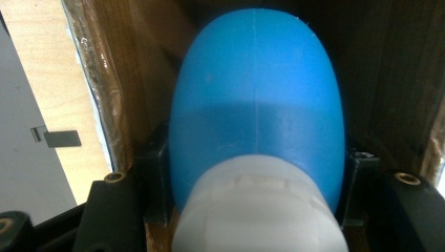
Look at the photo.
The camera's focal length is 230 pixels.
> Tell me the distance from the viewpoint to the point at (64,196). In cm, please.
113.9 cm from the camera.
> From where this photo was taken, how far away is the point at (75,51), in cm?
24.3 cm.
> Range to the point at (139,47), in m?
Approximately 0.087 m.
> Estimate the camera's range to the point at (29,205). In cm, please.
About 117.1 cm from the camera.
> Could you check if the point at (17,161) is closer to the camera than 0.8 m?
Nope.
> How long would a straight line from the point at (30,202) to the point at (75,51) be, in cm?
I get 132.7 cm.
